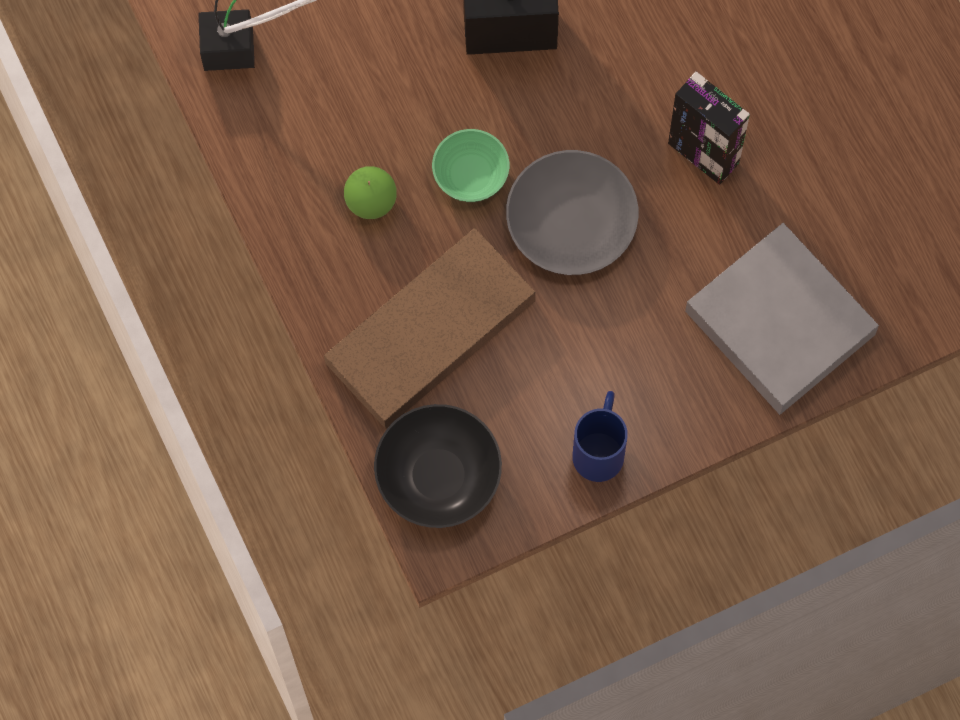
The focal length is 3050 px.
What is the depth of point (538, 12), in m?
3.92
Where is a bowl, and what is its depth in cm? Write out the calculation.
Location: (437, 466)
Edge pixels: (374, 466), (501, 466)
Span in the image = 501 - 374 = 127 px
Real span: about 16.0 cm
Depth = focal length * real span / span in the image = 3050 * 16.0 / 127 = 384.3 cm
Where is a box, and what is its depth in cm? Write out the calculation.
Location: (781, 318)
Edge pixels: (732, 264), (830, 371)
Span in the image = sqrt((830 - 732)^2 + (371 - 264)^2) = 145 px
Real span: about 18.7 cm
Depth = focal length * real span / span in the image = 3050 * 18.7 / 145 = 393.3 cm
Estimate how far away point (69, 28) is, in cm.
493.7
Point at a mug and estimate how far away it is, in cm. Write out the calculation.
Location: (600, 443)
Edge pixels: (574, 433), (626, 438)
Span in the image = sqrt((626 - 574)^2 + (438 - 433)^2) = 52 px
Real span: about 6.6 cm
Depth = focal length * real span / span in the image = 3050 * 6.6 / 52 = 387.1 cm
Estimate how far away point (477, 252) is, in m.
3.92
